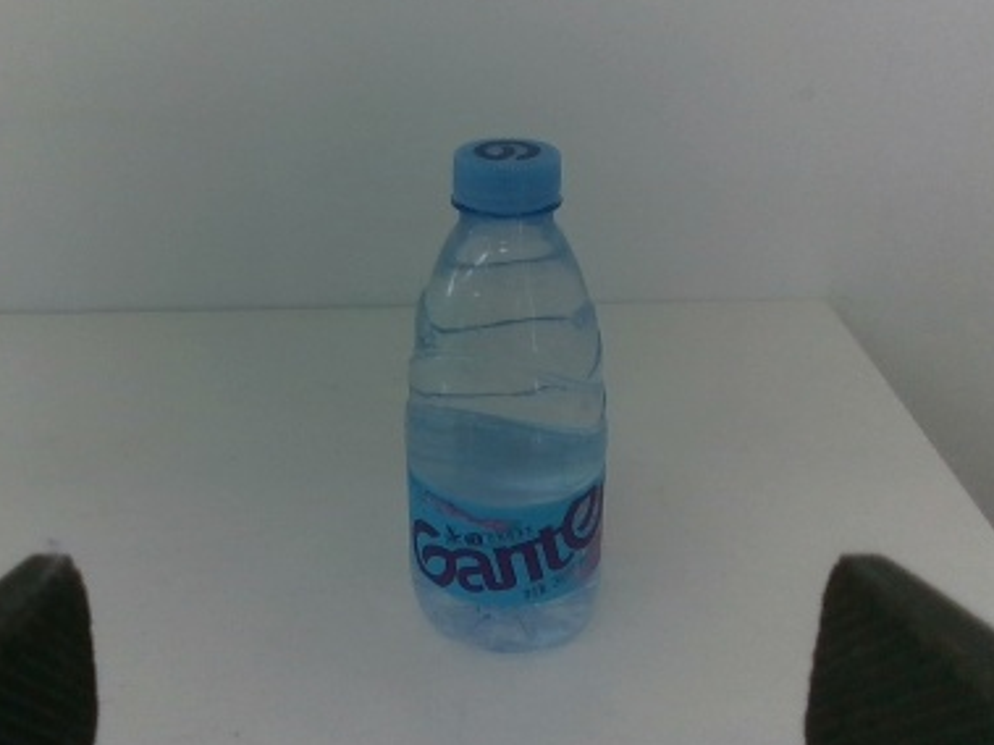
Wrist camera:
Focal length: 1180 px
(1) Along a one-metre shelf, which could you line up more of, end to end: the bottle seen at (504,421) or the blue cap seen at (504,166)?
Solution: the blue cap
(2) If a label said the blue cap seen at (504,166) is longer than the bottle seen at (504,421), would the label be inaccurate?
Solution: yes
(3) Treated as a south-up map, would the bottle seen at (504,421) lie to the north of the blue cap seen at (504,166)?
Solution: yes
